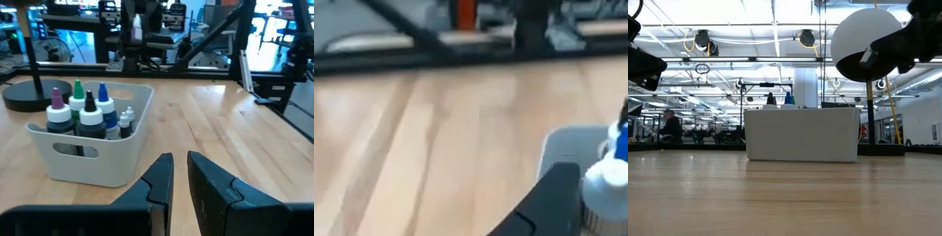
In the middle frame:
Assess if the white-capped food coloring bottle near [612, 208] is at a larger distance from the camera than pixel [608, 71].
no
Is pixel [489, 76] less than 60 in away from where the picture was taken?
yes
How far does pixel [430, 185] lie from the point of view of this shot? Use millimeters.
That's 435 mm.
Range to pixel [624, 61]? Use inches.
Somewhere near 25 in.
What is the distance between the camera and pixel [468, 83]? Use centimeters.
Roughly 63 cm.
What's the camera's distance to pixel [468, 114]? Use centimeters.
Maybe 55 cm.
